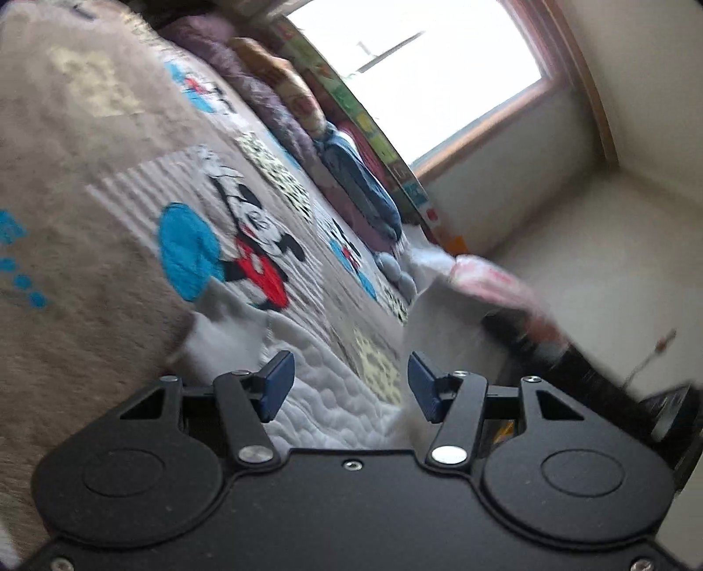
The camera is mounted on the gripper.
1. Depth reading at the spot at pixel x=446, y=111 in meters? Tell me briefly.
1.7 meters from the camera.
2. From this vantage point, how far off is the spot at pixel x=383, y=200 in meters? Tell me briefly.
Roughly 1.4 meters.
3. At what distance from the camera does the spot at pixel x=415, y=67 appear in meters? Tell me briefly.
It's 1.6 meters away.
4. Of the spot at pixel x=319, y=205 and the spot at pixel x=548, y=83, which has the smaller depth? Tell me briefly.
The spot at pixel x=319, y=205 is the nearer one.
